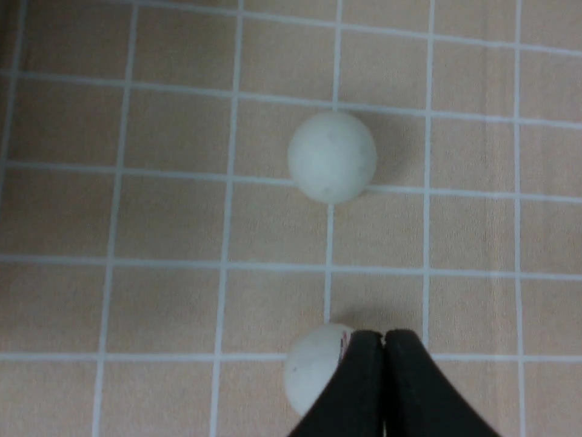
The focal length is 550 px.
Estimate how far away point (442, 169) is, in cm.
27.4
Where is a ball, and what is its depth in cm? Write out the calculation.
Pixel: (332, 152)
Edge pixels: (332, 111), (332, 203)
Span in pixels = 203 − 111 = 92 px
True span ≈ 3.9 cm
Distance from the camera = focal length × true span ÷ span in pixels = 550 × 3.9 ÷ 92 = 23.3 cm
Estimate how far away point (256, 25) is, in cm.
26.5
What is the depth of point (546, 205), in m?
0.282
